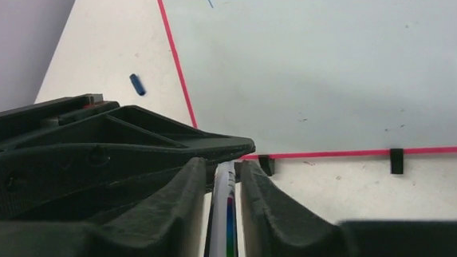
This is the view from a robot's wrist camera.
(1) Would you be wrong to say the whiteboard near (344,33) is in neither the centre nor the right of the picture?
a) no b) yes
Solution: b
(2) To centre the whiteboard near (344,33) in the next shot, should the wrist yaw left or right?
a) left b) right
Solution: b
